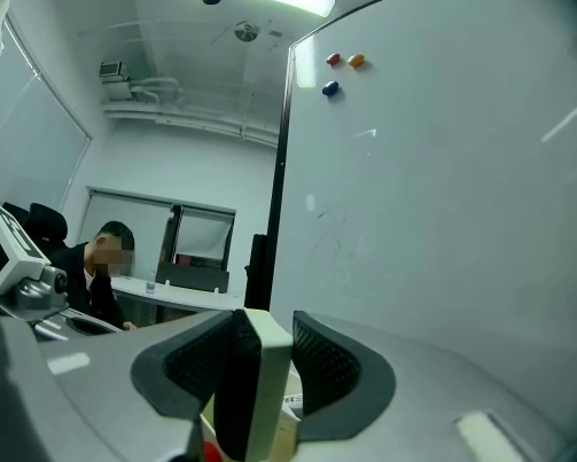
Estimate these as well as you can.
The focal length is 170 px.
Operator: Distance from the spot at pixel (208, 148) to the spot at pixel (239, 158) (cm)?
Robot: 45.2 cm
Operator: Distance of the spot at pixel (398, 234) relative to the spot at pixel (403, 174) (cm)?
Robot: 5.9 cm
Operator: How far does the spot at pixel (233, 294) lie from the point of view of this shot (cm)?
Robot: 188.9 cm
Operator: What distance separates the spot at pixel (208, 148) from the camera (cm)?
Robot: 205.2 cm
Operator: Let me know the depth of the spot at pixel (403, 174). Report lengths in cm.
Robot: 15.1 cm
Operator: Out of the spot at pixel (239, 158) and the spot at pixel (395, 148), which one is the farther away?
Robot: the spot at pixel (239, 158)
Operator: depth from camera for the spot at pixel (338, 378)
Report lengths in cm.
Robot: 5.8 cm
